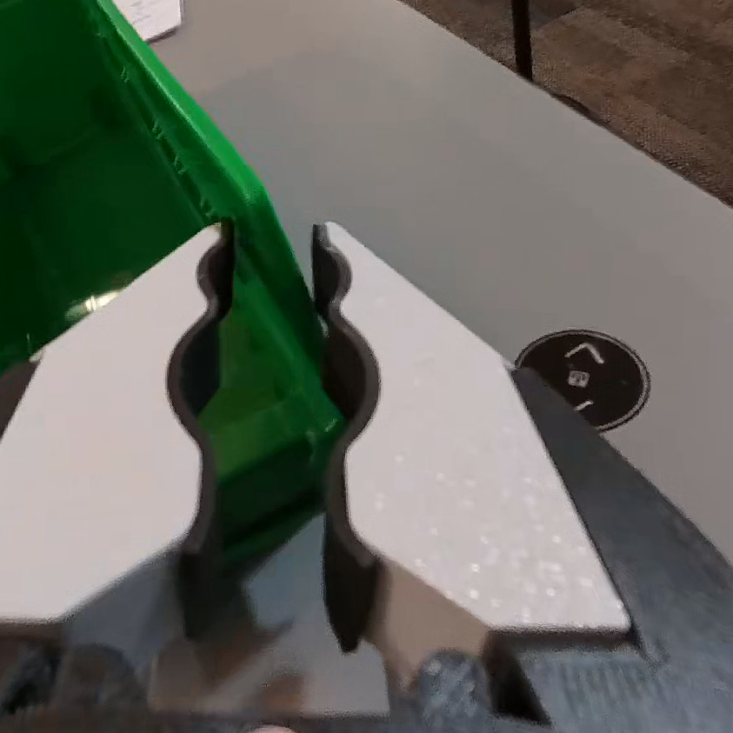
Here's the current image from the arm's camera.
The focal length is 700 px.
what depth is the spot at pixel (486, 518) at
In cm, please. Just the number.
7.8
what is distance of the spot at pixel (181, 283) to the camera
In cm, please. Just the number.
10.6
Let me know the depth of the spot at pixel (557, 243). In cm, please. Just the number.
23.8
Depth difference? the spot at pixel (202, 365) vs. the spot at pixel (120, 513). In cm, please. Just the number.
2.8
